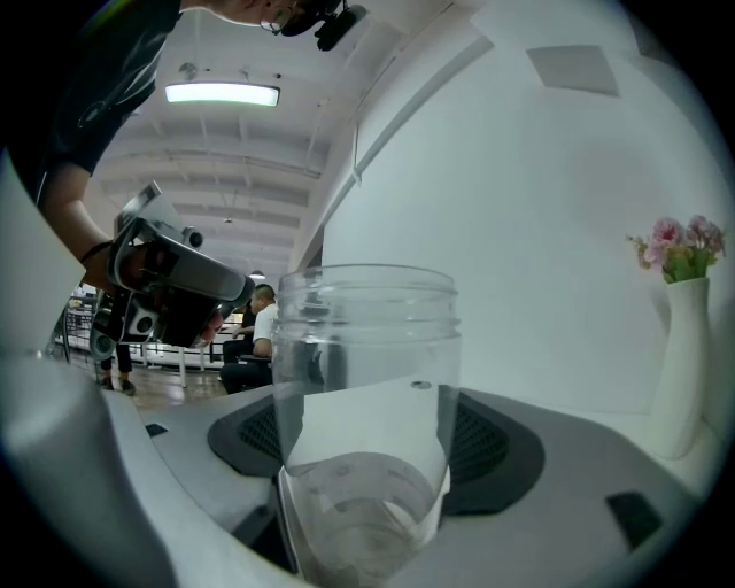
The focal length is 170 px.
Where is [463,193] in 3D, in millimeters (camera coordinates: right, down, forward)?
(314, -335, 486)

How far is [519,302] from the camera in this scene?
1.122 ft

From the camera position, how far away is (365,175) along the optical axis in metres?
1.175

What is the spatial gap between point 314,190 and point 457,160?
3.176 m

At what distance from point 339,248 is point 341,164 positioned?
0.971 m

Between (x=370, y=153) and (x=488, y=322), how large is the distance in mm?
1300

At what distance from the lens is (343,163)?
1502 mm

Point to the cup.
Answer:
(368,403)

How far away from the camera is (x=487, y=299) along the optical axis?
0.417 metres

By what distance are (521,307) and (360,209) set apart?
1165 mm

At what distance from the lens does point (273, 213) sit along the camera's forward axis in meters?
3.982

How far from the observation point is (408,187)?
2.416 ft

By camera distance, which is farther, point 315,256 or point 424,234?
point 315,256

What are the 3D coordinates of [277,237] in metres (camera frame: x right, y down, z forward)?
(-2.865, -1.802, 4.946)

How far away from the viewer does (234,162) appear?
1.909 meters

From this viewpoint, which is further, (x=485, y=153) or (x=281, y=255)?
(x=281, y=255)

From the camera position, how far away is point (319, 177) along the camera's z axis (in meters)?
2.570

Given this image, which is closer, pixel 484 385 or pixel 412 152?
pixel 484 385
